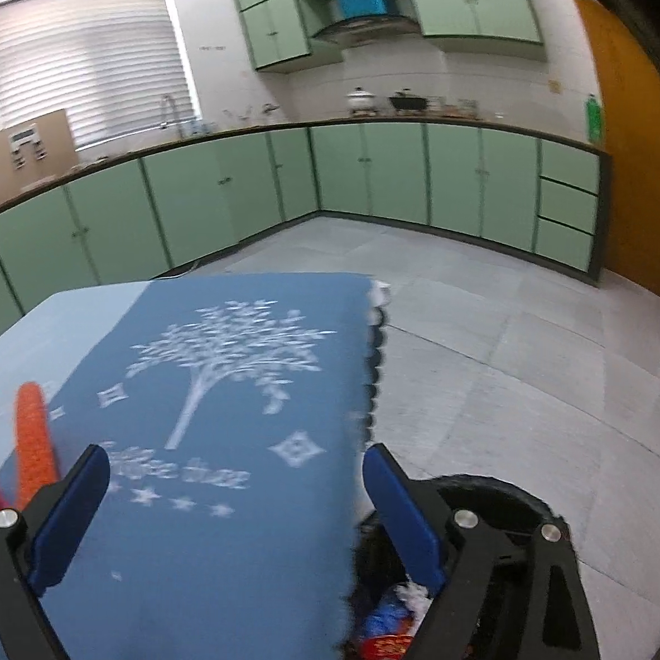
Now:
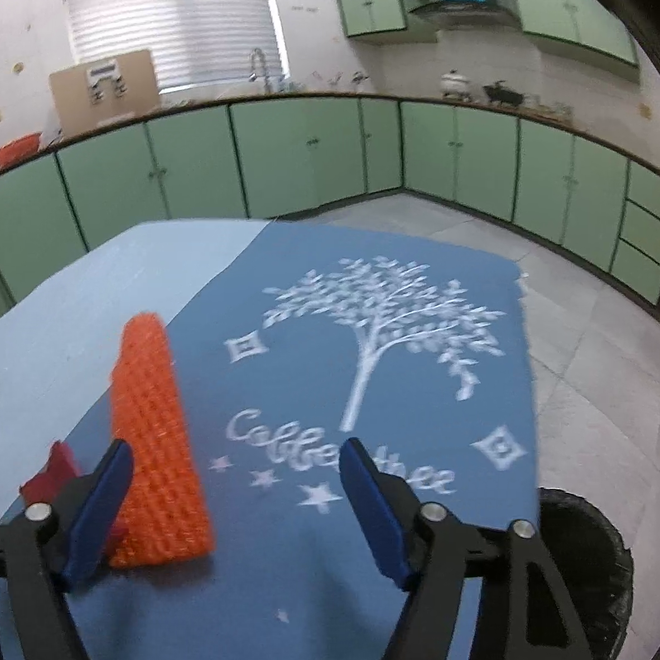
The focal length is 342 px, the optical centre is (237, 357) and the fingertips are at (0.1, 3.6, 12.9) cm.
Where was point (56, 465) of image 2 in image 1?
out of view
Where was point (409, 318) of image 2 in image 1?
[241, 352]
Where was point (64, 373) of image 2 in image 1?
out of view
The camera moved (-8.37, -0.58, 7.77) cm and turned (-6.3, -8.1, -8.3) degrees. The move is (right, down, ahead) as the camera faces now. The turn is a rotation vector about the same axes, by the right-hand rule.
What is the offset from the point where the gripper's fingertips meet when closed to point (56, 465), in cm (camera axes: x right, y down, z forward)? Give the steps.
Same point in image 1: out of view, so can't triangulate
Depth ≈ 17.6 cm
Right of the camera ≈ -10.8 cm
Down from the camera ≈ 6.4 cm
Offset = (right, down, depth) - fingertips = (-10.8, 6.4, 17.6) - (0.1, 3.6, 12.9) = (-10.9, 2.8, 4.7) cm
Would the fingertips close on that exact spot? no
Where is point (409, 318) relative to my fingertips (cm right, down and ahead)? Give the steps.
Same point in image 1: (241, 352)
Lens distortion: too large to triangulate
Depth ≈ 24.7 cm
Right of the camera ≈ 13.7 cm
Down from the camera ≈ -3.2 cm
Offset = (right, down, depth) - fingertips = (13.7, -3.2, 24.7) - (0.1, 3.6, 12.9) = (13.6, -6.8, 11.8) cm
Would the fingertips close on that exact spot? no
